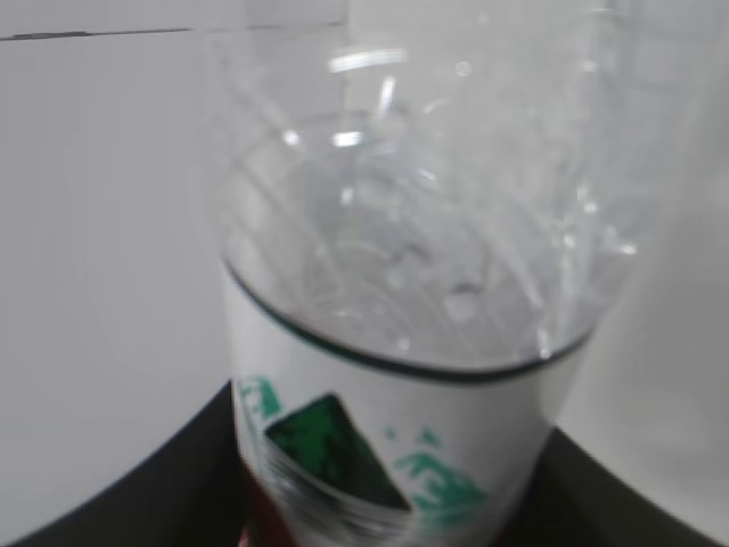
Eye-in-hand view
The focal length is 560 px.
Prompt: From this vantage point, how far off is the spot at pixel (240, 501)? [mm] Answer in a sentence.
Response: The spot at pixel (240, 501) lies at roughly 100 mm from the camera.

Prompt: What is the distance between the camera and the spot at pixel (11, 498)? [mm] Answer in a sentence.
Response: Seen from the camera, the spot at pixel (11, 498) lies at a depth of 281 mm.

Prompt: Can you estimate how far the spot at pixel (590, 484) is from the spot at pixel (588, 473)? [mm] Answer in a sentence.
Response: The estimated distance from the spot at pixel (590, 484) to the spot at pixel (588, 473) is 3 mm.

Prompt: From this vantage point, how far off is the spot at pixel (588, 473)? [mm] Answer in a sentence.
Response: From the lens, the spot at pixel (588, 473) is about 84 mm away.

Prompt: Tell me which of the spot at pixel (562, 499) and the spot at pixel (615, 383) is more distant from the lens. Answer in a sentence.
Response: Checking the spot at pixel (562, 499) against the spot at pixel (615, 383), the farther from the camera turns out to be the spot at pixel (615, 383).

